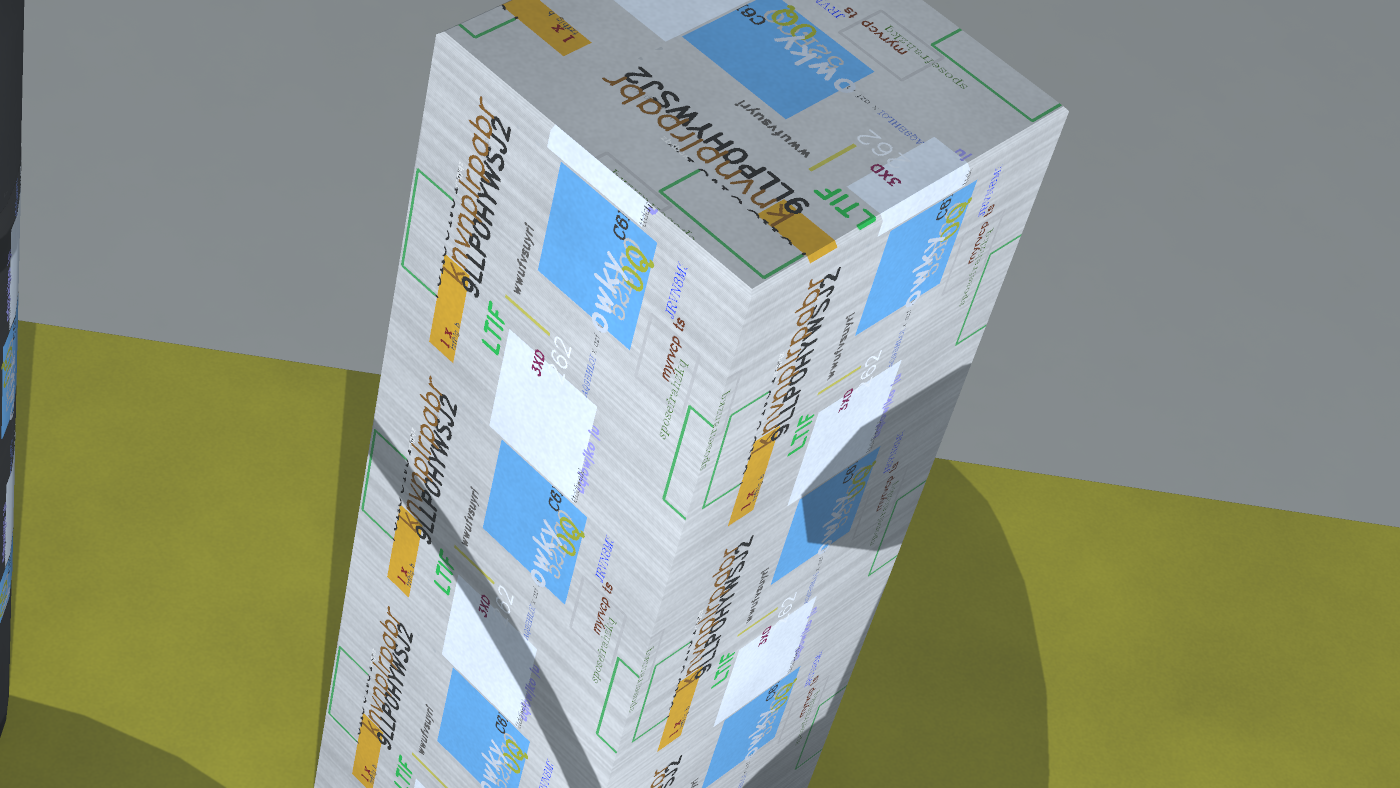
Q: From where this photo was taken, how far away is the spot at pixel (x=781, y=147)? Reply in plain English.
A: The spot at pixel (x=781, y=147) sits 40.5 cm from the camera.
Q: what depth is the spot at pixel (x=401, y=224) at
Reply in plain English.
A: From the viewpoint of this photo, the spot at pixel (x=401, y=224) is 166.3 cm away.
Q: How far back from the lens is the spot at pixel (x=430, y=374)? Reply in plain English.
A: From the lens, the spot at pixel (x=430, y=374) is about 45.1 cm away.
Q: how far is it the spot at pixel (x=891, y=526) to the spot at pixel (x=781, y=147)
Reply in plain English.
A: In the real scene, the spot at pixel (x=891, y=526) and the spot at pixel (x=781, y=147) are separated by 10.8 cm, point to point.
